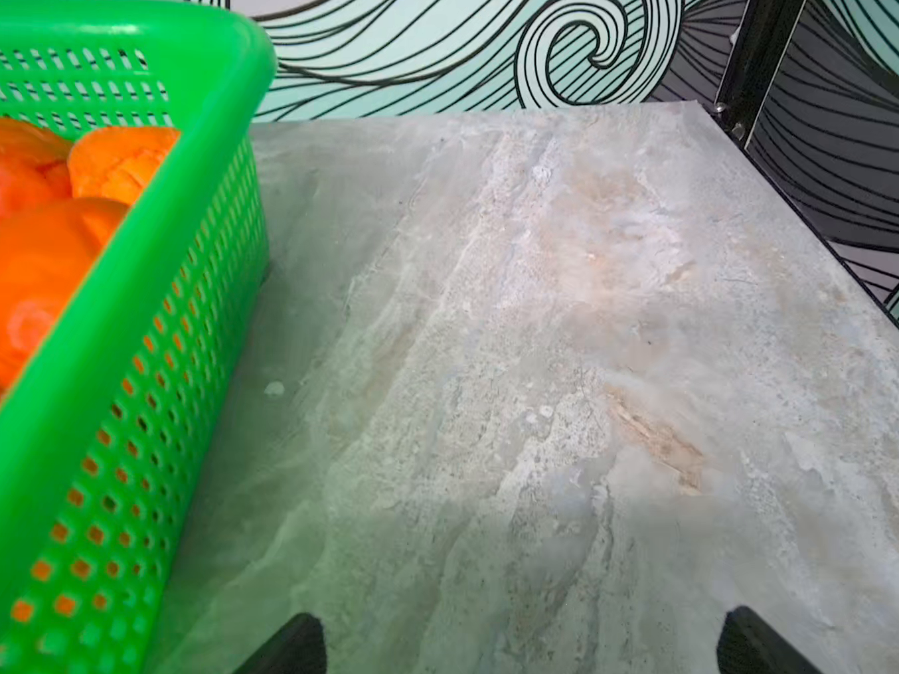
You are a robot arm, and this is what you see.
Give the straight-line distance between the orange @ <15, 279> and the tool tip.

My estimate: 0.176 m.

